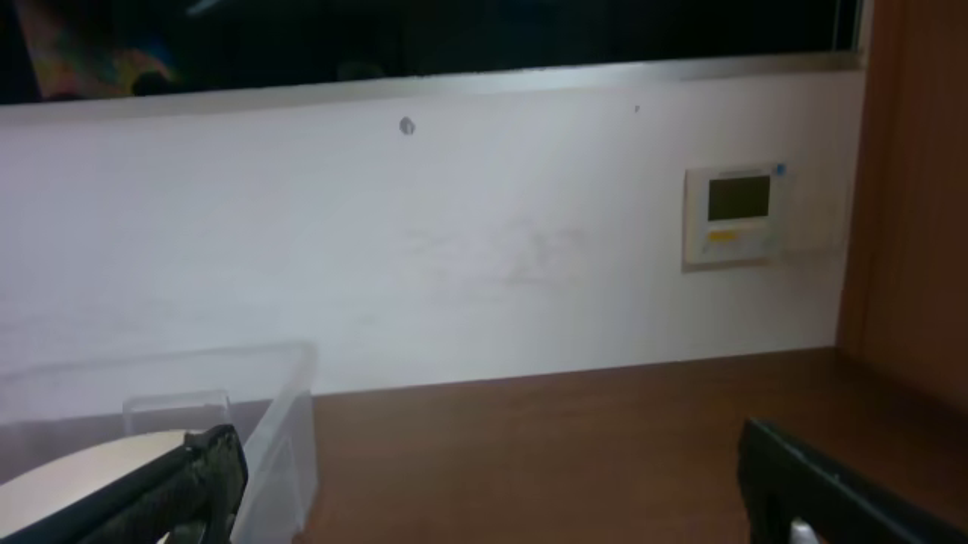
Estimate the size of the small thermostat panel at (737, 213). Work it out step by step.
Actual size ~ 12.4 cm
Opposite edges: (685, 213), (779, 213)
Apparent size = 779 - 685 = 94 px
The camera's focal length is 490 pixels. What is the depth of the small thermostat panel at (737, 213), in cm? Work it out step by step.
Distance from the camera = focal length * actual size / apparent size = 490 * 12.4 / 94 = 64.6 cm
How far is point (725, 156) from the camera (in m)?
0.600
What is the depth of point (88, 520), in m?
0.063
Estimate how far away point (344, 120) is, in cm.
56.4
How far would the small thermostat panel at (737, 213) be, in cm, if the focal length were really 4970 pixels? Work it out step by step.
Distance from the camera = focal length * actual size / apparent size = 4970 * 12.4 / 94 = 655.6 cm
